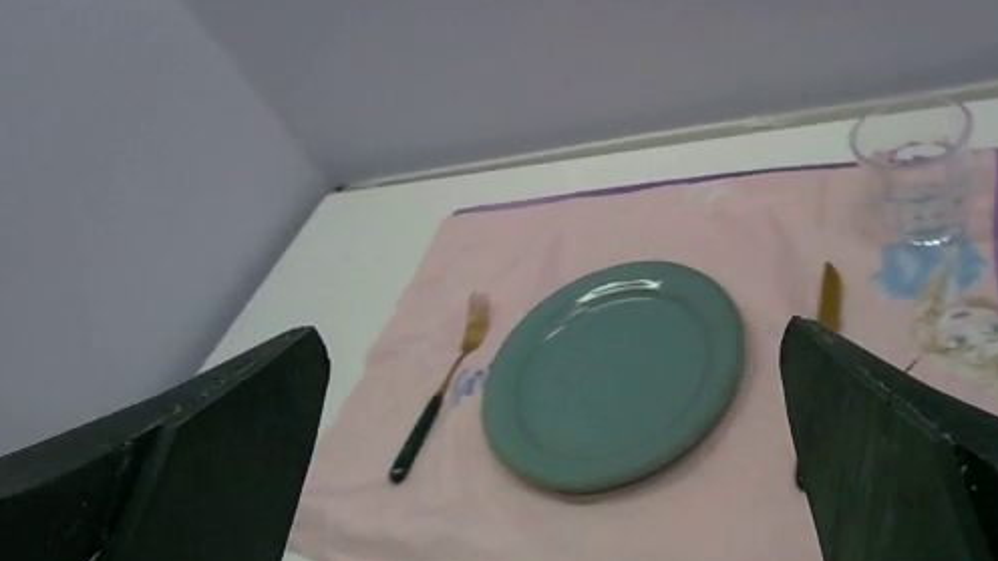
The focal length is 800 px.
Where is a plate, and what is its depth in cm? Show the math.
Pixel: (616, 370)
Opposite edges: (497, 456), (731, 299)
Size in the image = √((731 − 497)² + (456 − 299)²) = 282 px
Actual size ≈ 21.5 cm
Distance from the camera = focal length × actual size / size in the image = 800 × 21.5 / 282 = 61.0 cm
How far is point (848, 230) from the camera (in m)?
0.64
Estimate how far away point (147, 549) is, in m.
0.09
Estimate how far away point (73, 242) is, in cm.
82.8
